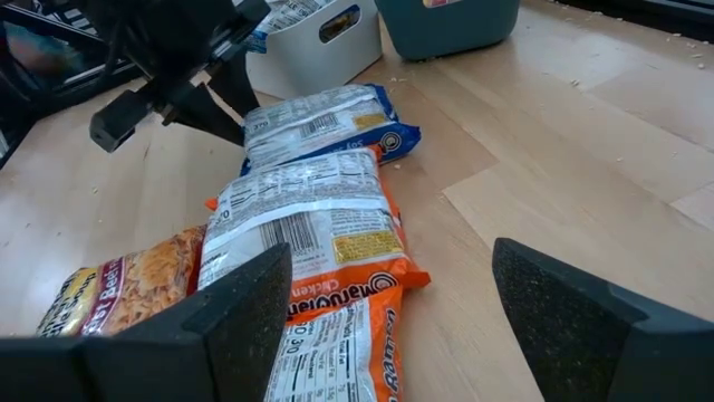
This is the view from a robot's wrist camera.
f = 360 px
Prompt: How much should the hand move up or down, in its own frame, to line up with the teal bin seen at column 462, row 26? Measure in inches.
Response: 3.8 up

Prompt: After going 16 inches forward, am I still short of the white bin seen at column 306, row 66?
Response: No.

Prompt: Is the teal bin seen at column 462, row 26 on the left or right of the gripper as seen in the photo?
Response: right

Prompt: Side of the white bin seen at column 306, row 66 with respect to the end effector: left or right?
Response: left

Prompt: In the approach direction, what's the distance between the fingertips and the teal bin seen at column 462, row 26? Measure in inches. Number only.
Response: 11.7

